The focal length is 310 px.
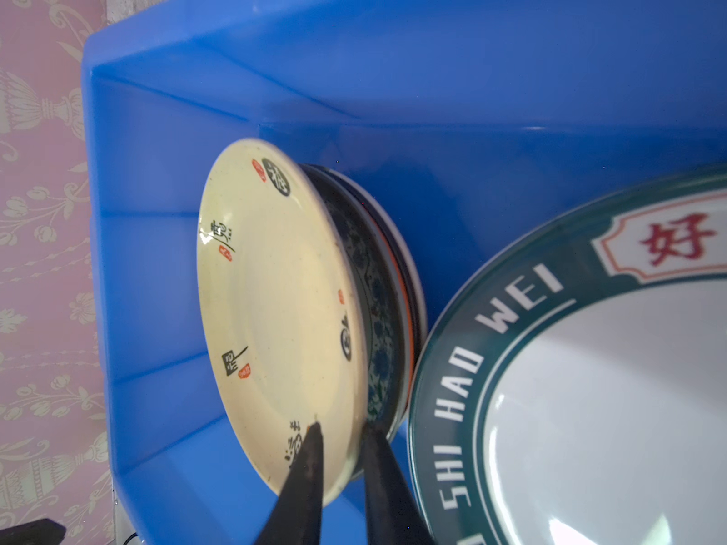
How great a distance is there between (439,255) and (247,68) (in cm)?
10.5

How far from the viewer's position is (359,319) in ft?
0.30

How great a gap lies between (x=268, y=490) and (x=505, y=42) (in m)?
0.24

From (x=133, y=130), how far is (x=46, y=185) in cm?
40.4

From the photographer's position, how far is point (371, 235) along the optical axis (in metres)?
0.12

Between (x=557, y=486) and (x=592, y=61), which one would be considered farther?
(x=557, y=486)

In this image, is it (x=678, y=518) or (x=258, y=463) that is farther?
(x=258, y=463)

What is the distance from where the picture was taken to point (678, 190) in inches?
3.18

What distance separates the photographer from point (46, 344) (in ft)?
1.45

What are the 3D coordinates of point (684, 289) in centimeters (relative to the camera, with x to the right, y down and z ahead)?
(8.6, 0.4, 9.0)

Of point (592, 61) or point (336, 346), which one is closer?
point (592, 61)

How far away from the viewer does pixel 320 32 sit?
68 mm

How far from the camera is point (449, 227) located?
0.14 m

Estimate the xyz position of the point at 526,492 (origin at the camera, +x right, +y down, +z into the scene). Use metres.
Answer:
(0.061, 0.077, 0.122)

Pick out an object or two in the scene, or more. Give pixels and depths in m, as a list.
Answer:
- teal patterned plate (379, 330): 0.122 m

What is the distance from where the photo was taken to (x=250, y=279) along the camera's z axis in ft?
0.58

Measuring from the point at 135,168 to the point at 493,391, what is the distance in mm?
196

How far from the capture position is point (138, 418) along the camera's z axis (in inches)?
7.42
